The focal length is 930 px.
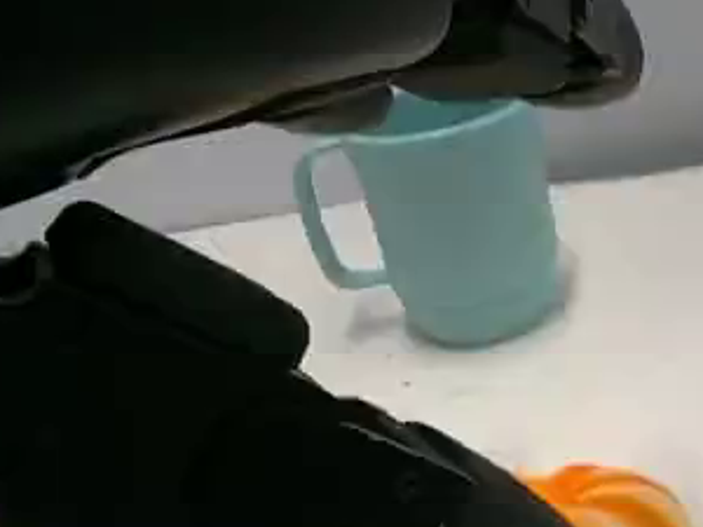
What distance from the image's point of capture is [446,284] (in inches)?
13.05

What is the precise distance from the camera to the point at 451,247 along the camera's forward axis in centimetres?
32.2

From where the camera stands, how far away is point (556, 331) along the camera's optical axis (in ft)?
1.133

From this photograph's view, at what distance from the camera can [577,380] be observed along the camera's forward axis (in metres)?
0.316

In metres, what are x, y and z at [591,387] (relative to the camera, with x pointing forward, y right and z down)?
(0.311, 0.083, 0.043)

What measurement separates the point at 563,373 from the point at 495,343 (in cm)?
3.5

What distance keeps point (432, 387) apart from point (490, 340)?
0.030 meters

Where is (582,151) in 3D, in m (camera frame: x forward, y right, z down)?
(0.468, 0.119, -0.058)

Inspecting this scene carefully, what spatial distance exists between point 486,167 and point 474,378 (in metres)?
0.080

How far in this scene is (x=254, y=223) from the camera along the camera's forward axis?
20.64 inches

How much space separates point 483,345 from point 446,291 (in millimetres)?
31

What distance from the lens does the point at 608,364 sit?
1.049 feet

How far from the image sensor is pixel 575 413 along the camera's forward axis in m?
0.301

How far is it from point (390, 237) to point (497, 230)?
40 mm

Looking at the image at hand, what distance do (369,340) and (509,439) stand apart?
0.310ft

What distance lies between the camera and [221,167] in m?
0.512

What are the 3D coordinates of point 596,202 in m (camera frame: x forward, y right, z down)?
(0.432, 0.117, -0.029)

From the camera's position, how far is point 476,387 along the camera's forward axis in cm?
32.8
